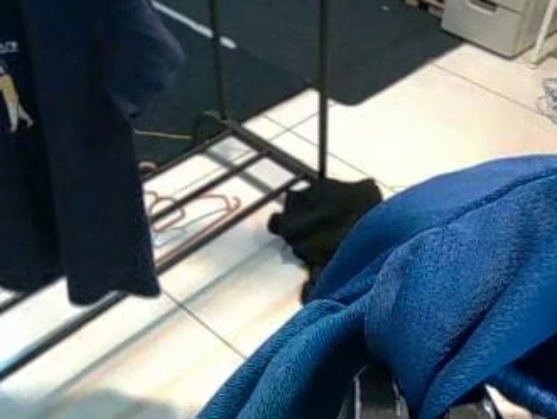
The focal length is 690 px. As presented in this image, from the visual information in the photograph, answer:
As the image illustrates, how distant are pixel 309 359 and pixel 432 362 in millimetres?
25

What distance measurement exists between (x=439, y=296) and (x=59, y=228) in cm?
85.4

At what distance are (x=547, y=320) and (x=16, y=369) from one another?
1108mm

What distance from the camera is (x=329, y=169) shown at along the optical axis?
5.327 ft

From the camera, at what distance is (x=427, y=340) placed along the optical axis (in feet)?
0.281

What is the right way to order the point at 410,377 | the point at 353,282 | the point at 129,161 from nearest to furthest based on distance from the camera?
1. the point at 410,377
2. the point at 353,282
3. the point at 129,161

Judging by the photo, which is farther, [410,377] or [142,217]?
[142,217]

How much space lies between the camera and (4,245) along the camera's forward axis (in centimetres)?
90.9

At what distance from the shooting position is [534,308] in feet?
0.275

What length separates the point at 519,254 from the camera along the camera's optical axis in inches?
3.47

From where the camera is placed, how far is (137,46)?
29.68 inches

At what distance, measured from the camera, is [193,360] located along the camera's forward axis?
1.205 m

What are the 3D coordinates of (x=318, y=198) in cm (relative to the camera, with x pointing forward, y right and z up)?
(132.9, 7.8, 2.1)

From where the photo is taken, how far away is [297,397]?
10.5 centimetres

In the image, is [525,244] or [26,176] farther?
[26,176]

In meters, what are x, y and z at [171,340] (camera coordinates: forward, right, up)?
(1.238, -0.189, -0.234)

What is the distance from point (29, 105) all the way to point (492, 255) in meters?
0.801

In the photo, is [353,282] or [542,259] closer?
[542,259]

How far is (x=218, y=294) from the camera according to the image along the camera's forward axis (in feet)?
4.332

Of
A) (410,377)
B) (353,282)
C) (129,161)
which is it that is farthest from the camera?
(129,161)

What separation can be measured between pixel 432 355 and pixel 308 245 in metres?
1.252

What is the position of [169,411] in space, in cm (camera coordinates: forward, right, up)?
(112.8, -17.6, -33.0)
